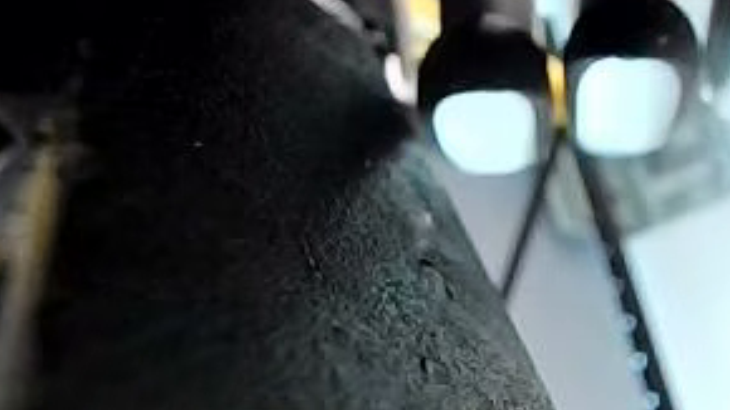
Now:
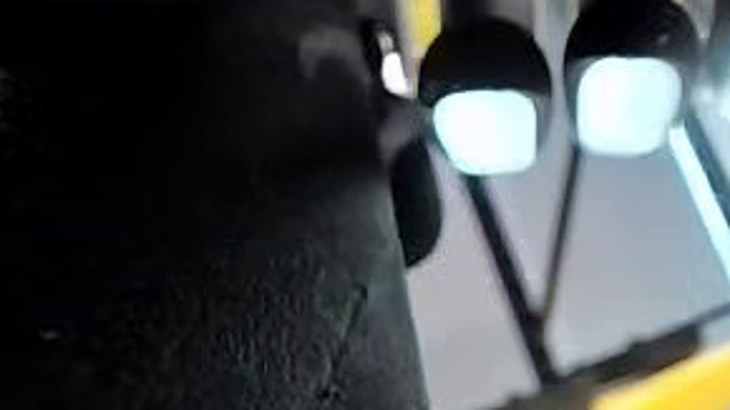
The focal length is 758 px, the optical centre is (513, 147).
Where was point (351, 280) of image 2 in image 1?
moved
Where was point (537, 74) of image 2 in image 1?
on the gripper
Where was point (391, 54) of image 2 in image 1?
on the gripper
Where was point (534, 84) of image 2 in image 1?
on the gripper
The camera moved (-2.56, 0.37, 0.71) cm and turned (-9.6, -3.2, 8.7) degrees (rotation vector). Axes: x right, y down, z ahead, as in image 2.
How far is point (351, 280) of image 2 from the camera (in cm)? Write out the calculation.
Match in image 1: it moved, so can't triangulate
Estimated depth: about 7.8 cm
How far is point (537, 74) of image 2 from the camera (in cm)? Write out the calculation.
Match in image 1: it moves with the camera, so can't triangulate
Estimated depth: about 11.3 cm
